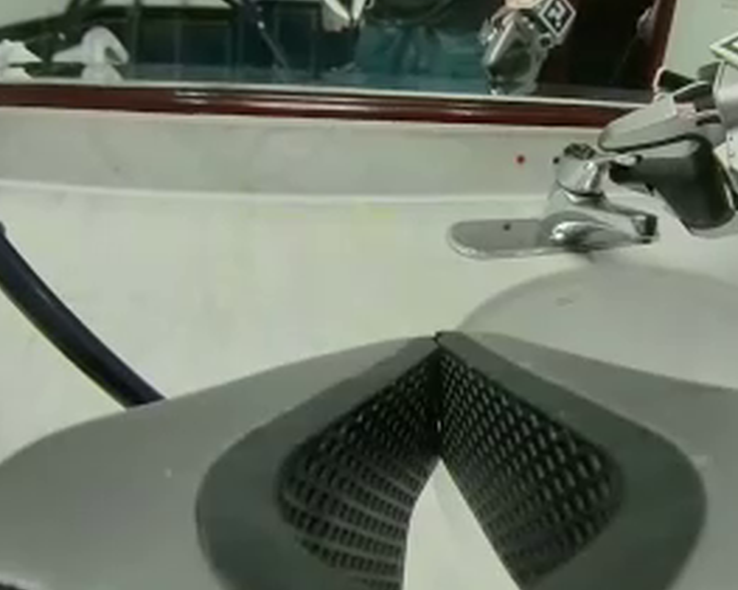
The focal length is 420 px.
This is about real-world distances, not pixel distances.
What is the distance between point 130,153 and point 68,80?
0.364 feet

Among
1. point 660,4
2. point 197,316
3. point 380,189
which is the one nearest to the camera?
point 197,316

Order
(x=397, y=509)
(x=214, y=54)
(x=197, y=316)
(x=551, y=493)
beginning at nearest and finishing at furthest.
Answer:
(x=551, y=493) < (x=397, y=509) < (x=197, y=316) < (x=214, y=54)

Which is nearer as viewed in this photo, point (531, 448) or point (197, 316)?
point (531, 448)

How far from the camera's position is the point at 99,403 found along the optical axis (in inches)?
11.29

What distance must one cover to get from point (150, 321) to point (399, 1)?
0.962 metres

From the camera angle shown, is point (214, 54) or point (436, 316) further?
point (214, 54)

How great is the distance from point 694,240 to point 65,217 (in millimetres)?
749

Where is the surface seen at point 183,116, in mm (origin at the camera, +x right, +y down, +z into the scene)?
(-209, -180, 424)

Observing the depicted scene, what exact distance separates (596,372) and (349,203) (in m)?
0.432

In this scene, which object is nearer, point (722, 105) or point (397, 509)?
point (397, 509)

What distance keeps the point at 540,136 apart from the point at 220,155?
385mm

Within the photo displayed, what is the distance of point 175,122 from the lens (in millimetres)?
428

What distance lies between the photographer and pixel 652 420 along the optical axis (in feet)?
0.236

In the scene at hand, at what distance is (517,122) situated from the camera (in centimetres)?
44.9

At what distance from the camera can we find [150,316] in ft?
1.156

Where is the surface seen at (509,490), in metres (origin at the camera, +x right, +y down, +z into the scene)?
(0.029, 0.045, 0.095)

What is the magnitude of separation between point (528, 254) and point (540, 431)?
383mm

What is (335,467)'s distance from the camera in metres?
0.089

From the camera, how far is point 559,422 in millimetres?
78

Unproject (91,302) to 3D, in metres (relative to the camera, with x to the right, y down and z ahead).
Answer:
(-0.237, 0.021, 0.354)

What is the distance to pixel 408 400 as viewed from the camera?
0.108 m

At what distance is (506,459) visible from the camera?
0.312ft
